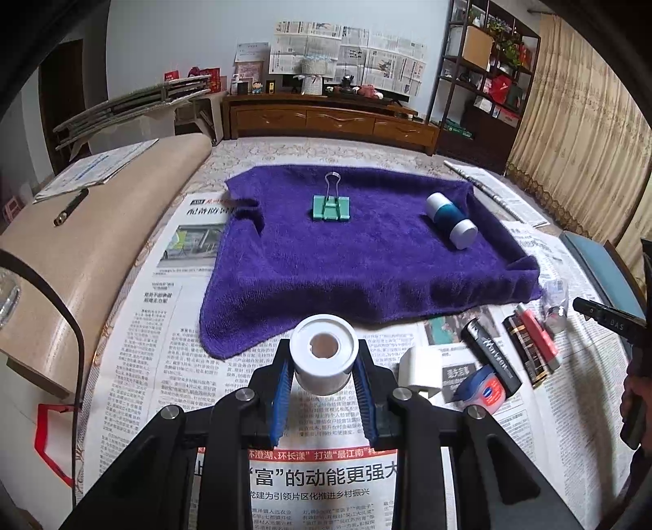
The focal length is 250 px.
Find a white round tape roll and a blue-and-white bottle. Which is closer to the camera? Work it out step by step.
White round tape roll: pixel (324, 359), depth ≈ 9.8 cm
Blue-and-white bottle: pixel (450, 219), depth ≈ 26.5 cm
Compare the depths: 9.8 < 26.5
Closer to the camera: white round tape roll
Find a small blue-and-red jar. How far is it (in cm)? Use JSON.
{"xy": [481, 389], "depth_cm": 14.2}
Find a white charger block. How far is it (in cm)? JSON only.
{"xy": [421, 368], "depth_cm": 14.5}
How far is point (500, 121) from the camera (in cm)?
166.9
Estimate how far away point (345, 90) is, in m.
1.529
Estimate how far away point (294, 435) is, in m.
0.134
